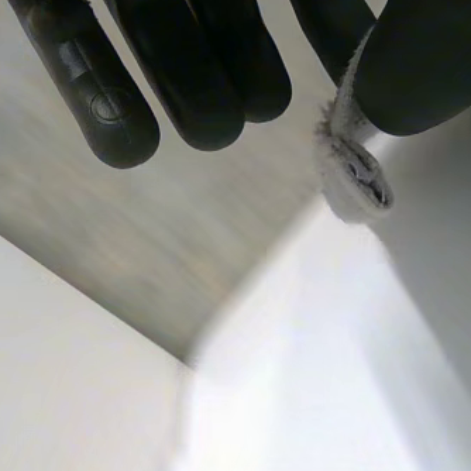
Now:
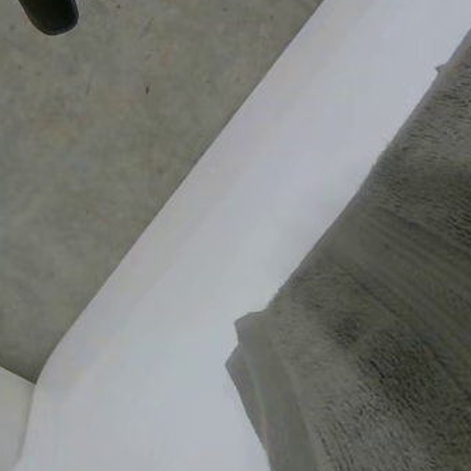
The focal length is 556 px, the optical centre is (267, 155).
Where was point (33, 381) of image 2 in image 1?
[181, 359]
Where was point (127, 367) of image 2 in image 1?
[311, 359]
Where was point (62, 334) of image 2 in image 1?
[214, 315]
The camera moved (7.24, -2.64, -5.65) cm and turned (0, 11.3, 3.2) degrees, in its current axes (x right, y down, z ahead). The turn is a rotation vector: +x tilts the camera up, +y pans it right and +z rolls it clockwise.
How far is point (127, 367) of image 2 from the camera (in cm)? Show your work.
Match in image 1: (311, 359)
Lens distortion: small
Without the rotation = (311, 359) rotated by (0, -11.3, -3.2) degrees = (212, 360)
Shift in x = 212 - 127 = 85 px
Pixels from centre = 212 - 267 = -55 px
Depth = (focal length × move right - pixels from centre × move ahead) / shift = (556 × 7.24 - (-55) × (-5.65)) / 85 = (4025.44 - 310.75) / 85 = 3714.69 / 85 = 43.7 cm
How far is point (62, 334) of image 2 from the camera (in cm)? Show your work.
Match in image 1: (214, 315)
Lens distortion: small
Without the rotation = (214, 315) rotated by (0, -11.3, -3.2) degrees = (109, 327)
Shift in x = 109 - 62 = 47 px
Pixels from centre = 109 - 267 = -158 px
Depth = (focal length × move right - pixels from centre × move ahead) / shift = (556 × 7.24 - (-158) × (-5.65)) / 47 = (4025.44 - 892.7) / 47 = 3132.74 / 47 = 66.7 cm
